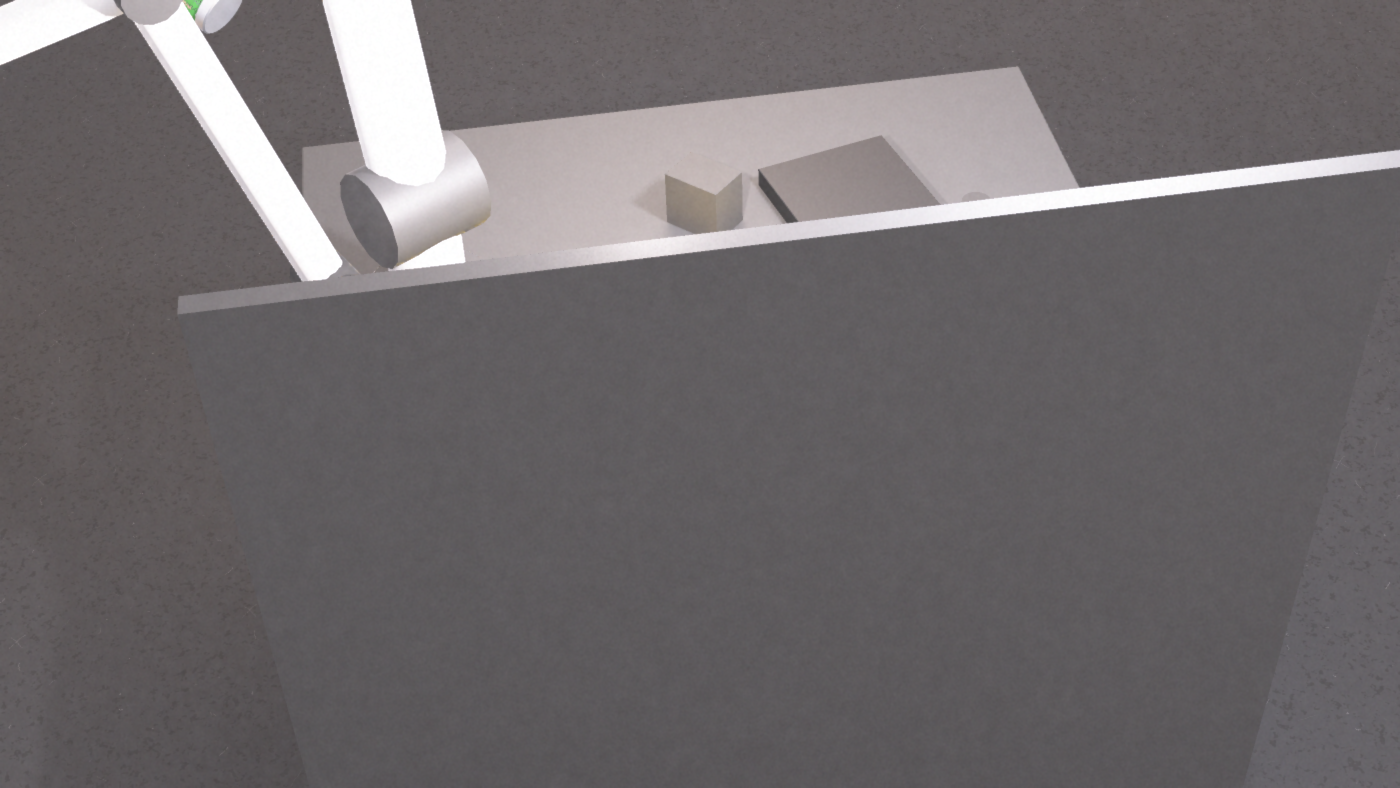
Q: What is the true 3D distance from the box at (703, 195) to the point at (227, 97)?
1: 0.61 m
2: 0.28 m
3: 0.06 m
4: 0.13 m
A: 1
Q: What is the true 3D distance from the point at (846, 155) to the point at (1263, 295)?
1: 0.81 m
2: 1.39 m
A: 1
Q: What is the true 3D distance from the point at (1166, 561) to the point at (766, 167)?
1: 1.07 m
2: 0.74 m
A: 2
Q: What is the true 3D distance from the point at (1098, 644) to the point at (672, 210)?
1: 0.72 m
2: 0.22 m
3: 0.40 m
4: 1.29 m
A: 1
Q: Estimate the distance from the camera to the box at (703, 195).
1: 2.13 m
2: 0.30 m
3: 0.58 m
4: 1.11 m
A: 1
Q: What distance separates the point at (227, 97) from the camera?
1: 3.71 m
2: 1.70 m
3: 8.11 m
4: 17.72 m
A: 2
